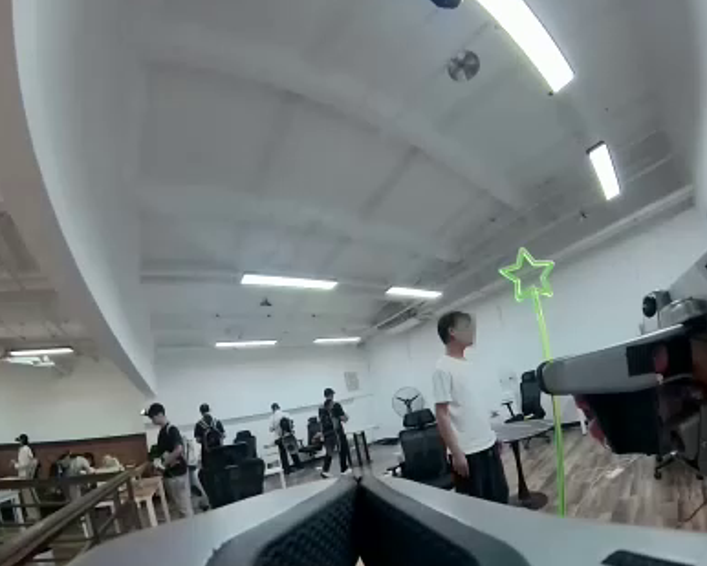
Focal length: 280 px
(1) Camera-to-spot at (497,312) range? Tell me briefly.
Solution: About 15.3 ft from the camera.
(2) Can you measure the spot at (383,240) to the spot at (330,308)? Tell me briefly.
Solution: Somewhere around 7.3 ft.
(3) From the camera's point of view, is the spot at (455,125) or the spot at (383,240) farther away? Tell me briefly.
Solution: It's the spot at (383,240).
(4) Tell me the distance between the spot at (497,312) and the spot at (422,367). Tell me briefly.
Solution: About 6.5 ft.
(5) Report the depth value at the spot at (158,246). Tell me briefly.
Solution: Around 10.1 ft.
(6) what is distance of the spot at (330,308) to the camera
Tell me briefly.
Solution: It's roughly 18.7 ft from the lens.
